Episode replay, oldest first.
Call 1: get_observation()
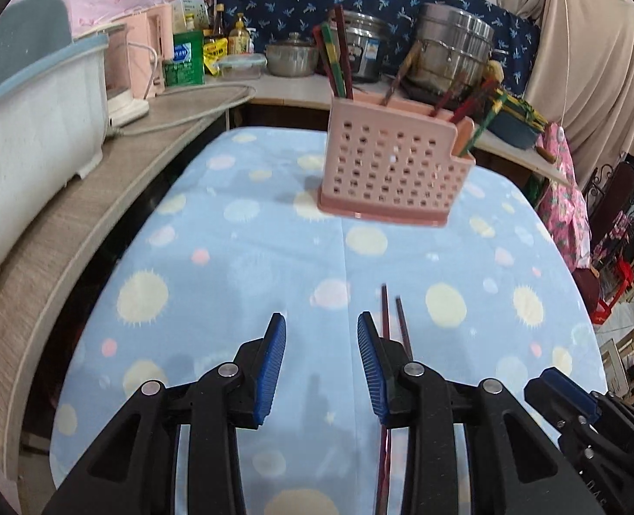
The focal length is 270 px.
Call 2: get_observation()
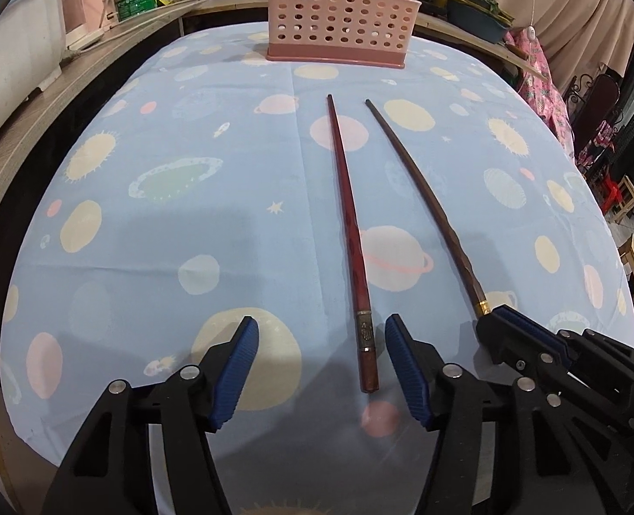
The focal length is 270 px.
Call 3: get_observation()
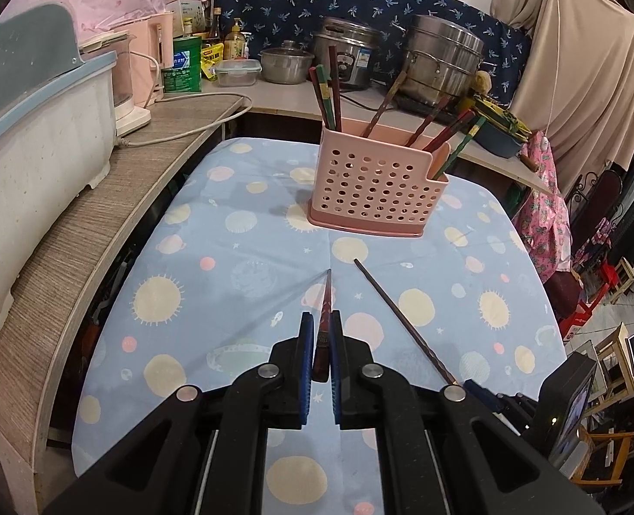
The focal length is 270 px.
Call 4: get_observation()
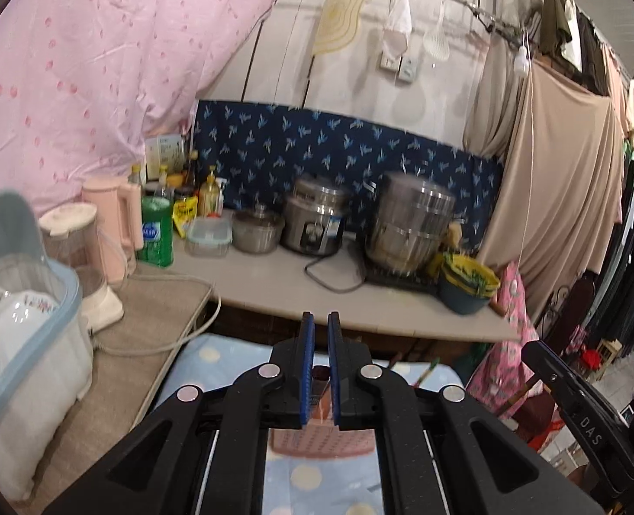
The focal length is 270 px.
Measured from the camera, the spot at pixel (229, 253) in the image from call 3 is 0.331 meters away.
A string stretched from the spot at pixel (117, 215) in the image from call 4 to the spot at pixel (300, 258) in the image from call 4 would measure 0.628 meters.
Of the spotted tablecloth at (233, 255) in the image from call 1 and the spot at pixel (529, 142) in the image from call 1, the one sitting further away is the spot at pixel (529, 142) in the image from call 1.
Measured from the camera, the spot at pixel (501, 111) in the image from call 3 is 0.720 meters away.
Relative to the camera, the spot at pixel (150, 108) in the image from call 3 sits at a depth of 0.480 meters.
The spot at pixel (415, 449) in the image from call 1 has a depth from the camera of 0.047 meters.
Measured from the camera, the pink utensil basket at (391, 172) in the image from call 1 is 0.287 meters away.
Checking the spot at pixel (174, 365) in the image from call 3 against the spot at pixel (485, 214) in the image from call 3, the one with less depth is the spot at pixel (174, 365) in the image from call 3.
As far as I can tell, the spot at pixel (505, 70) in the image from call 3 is 0.732 meters from the camera.
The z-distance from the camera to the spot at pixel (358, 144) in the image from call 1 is 0.266 meters.
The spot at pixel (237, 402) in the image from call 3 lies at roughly 0.066 meters from the camera.
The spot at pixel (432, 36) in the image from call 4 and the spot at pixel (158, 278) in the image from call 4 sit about 1.318 meters from each other.
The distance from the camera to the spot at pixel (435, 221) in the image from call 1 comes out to 0.344 meters.
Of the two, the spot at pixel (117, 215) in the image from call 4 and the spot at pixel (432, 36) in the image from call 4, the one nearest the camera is the spot at pixel (117, 215) in the image from call 4.
